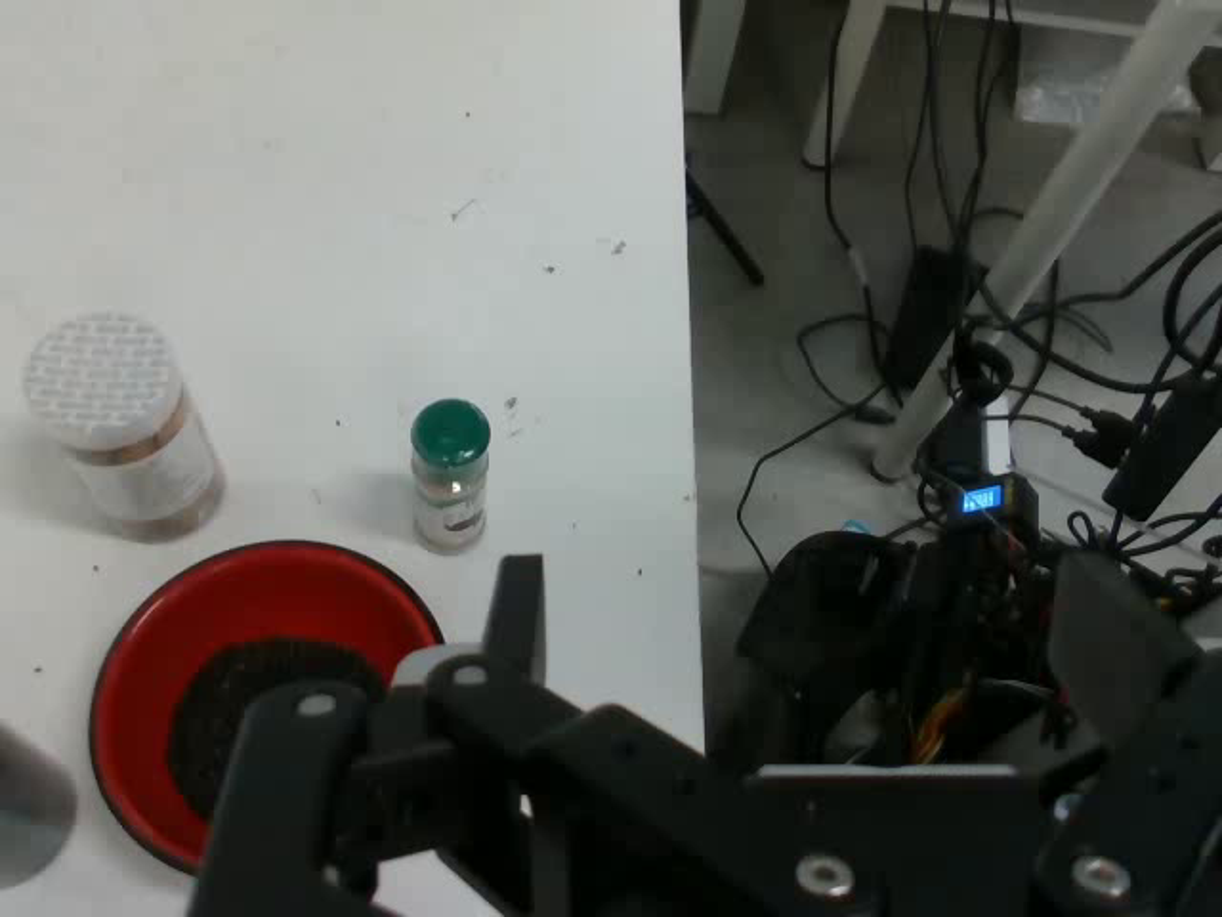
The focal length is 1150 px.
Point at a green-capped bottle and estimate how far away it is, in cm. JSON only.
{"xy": [453, 476], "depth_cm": 54.3}
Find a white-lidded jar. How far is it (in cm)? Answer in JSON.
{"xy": [121, 425], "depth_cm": 50.3}
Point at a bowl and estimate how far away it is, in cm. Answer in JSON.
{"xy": [144, 642], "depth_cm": 52.3}
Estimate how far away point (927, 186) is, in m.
1.478
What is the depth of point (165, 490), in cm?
55.6
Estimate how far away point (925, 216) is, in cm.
145.3
